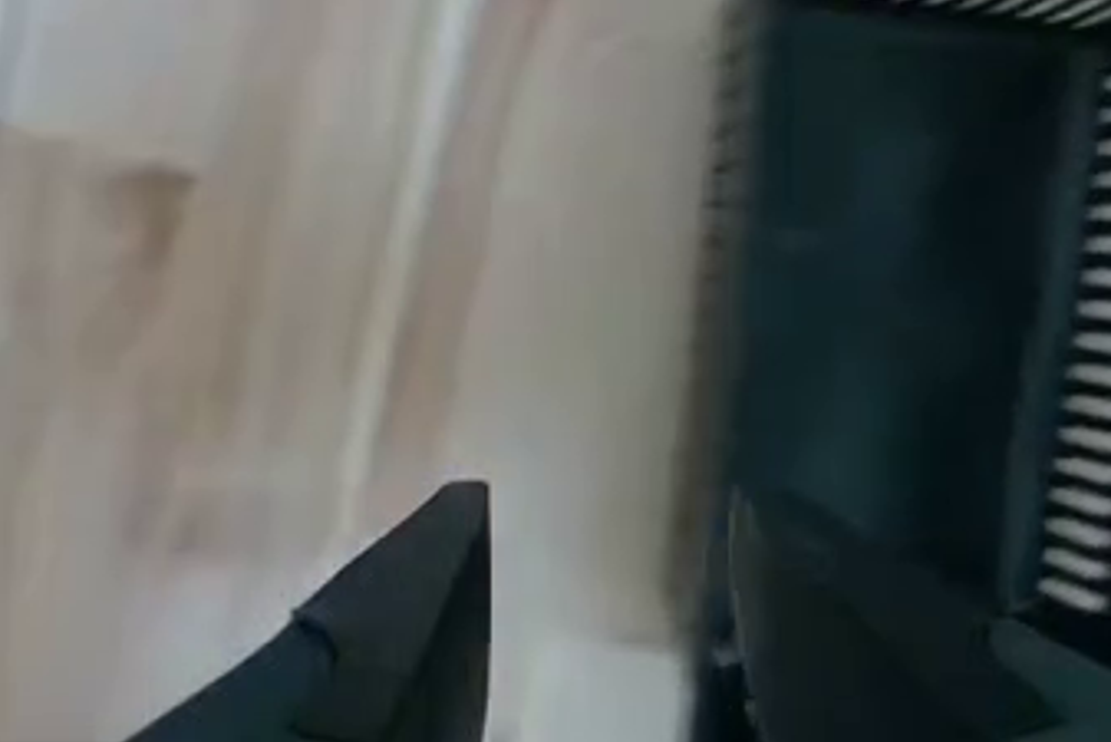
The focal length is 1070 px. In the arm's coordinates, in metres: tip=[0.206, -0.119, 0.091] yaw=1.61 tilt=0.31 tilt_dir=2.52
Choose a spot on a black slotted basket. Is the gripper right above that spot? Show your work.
Black slotted basket: pixel (1040, 44)
Spot straight below the gripper: (471, 387)
Offset right in the picture: about 0.123 m
Offset up in the picture: about 0.071 m
Picture right, in the arm's axes = (cos(yaw), sin(yaw)) = (cos(1.61), sin(1.61)) = (-0.039, 0.999)
Picture up, in the arm's axes = (-sin(yaw), cos(yaw)) = (-0.999, -0.039)
Move = offset right * picture right + offset up * picture up = 0.123 * (-0.039, 0.999) + 0.071 * (-0.999, -0.039) = (-0.076, 0.120) m
New position = tip + move = (0.206, -0.119) + (-0.076, 0.120) = (0.130, 0.001) m
Length of the move = sqrt((-0.076)^2 + 0.120^2) = 0.142 m
Lined up (within 0.02 m)? 0.142 >= 0.02, so no
